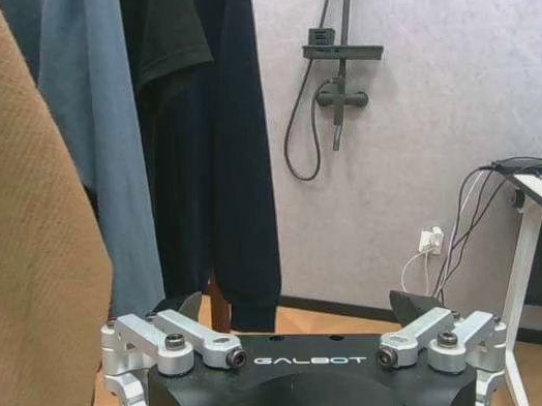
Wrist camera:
How far from the surface at x=477, y=285 is the surface at x=301, y=168, in feet?
Answer:
2.8 ft.
What's the distance from my viewpoint to the surface at x=513, y=128, in feet?
Answer:
4.7 ft.
How long would a straight line from the surface at x=487, y=62 to the surface at x=513, y=128 be, in feet?
Answer:
0.8 ft.
